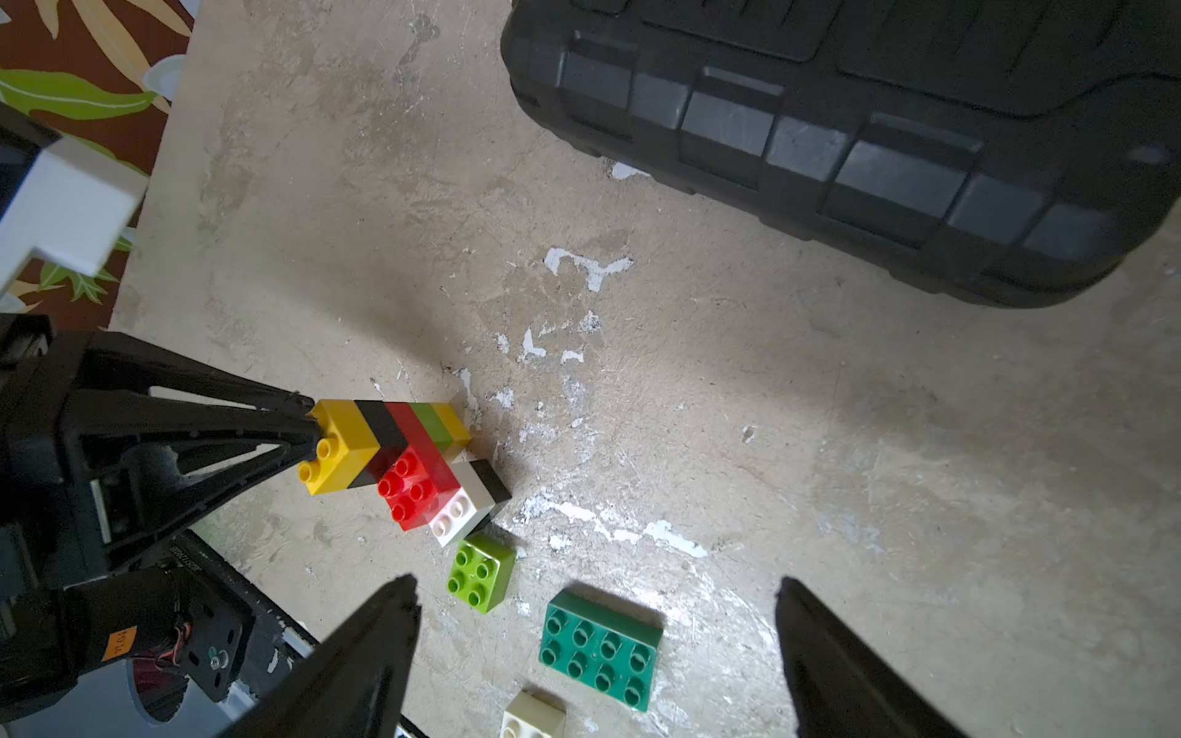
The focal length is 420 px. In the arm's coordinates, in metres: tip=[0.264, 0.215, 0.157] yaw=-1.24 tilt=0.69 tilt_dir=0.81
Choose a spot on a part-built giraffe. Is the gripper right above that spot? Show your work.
Part-built giraffe: at (409, 460)
Where the gripper would land: (684, 500)
Gap right in the image ≈ -0.139 m
Gap up in the image ≈ 0.020 m
Image right, in the arm's axes = (cos(yaw), sin(yaw)) = (cos(-1.24), sin(-1.24)) = (0.325, -0.946)
Image up, in the arm's axes = (-sin(yaw), cos(yaw)) = (0.946, 0.325)
Move = gap right × image right + gap up × image up = -0.139 × (0.325, -0.946) + 0.020 × (0.946, 0.325) = (-0.026, 0.138) m
Target = tip + move = (0.264, 0.215) + (-0.026, 0.138) = (0.238, 0.353) m
Length of the move = √((-0.026)² + 0.138²) = 0.140 m
Lined up (within 0.02 m)? 0.140 ≥ 0.02, so no
